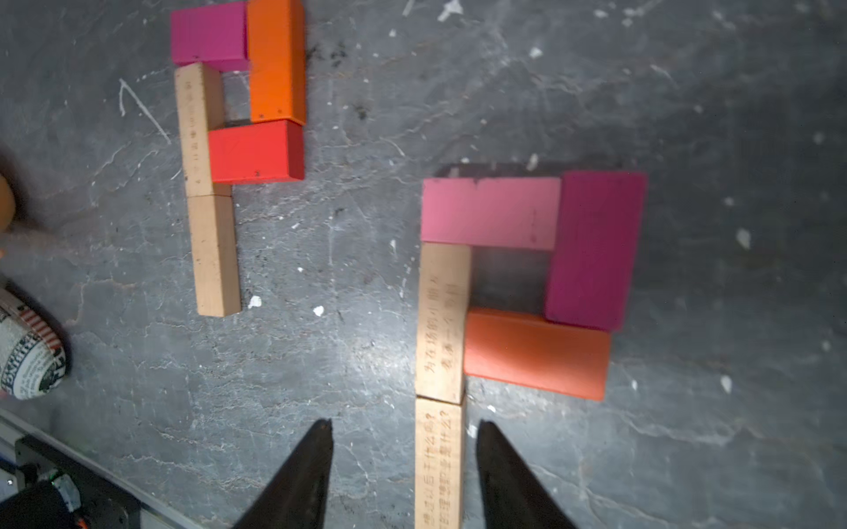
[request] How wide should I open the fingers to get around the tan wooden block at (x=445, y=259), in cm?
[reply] From the image, the width of the tan wooden block at (x=445, y=259) is estimated at 2.4 cm.
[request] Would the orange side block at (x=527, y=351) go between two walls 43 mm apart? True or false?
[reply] True.
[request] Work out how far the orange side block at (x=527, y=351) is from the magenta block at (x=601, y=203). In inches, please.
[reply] Taking depth into account, the orange side block at (x=527, y=351) and the magenta block at (x=601, y=203) are 2.6 in apart.
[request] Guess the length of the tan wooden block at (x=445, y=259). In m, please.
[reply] The actual length of the tan wooden block at (x=445, y=259) is close to 0.076 m.
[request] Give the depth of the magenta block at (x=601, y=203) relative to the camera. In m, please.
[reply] From the lens, the magenta block at (x=601, y=203) is about 0.120 m away.
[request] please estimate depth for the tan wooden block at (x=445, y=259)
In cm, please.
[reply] The tan wooden block at (x=445, y=259) has a depth from the camera of 14.5 cm.
